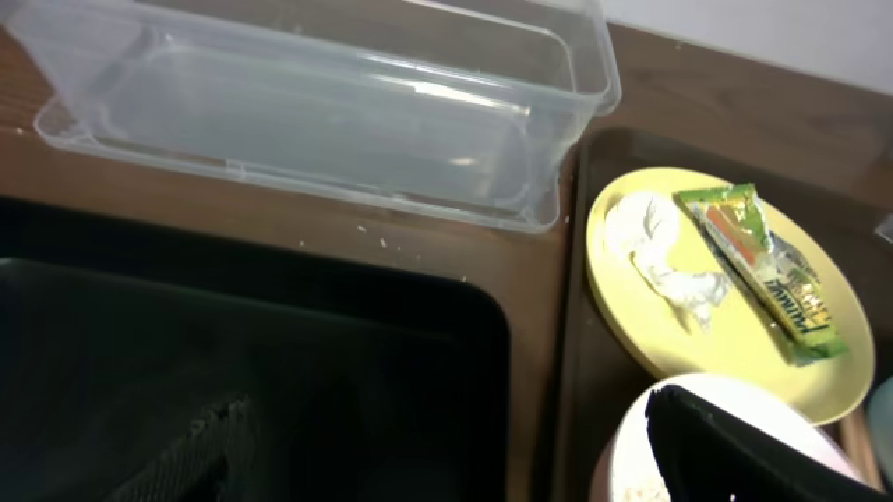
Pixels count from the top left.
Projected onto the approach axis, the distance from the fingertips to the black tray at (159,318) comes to 112 mm.
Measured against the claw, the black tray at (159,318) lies left.
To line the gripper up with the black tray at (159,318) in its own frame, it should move 142 mm to the left and 54 mm down.
